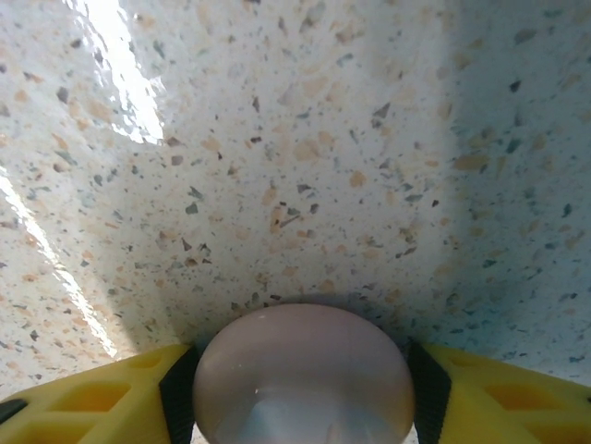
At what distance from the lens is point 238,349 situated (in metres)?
0.07

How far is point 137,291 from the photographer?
0.08 m

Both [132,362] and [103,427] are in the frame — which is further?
[132,362]

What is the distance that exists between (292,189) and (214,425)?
0.05 metres

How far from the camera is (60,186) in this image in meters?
0.07

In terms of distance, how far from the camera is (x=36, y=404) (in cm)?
6.2

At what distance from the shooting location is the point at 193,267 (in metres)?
0.08

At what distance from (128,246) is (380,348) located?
5.5 cm

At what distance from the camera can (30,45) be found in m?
0.05

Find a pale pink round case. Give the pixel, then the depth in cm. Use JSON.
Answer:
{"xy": [303, 370], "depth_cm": 6.6}

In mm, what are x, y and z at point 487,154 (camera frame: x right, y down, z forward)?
(33, -12, 62)

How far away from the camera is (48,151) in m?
0.06

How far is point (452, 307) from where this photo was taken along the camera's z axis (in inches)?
3.23

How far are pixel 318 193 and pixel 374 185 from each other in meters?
0.01

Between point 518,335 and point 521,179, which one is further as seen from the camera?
point 518,335

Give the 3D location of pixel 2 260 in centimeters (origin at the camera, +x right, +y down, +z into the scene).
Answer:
(-6.2, 0.7, 7.6)
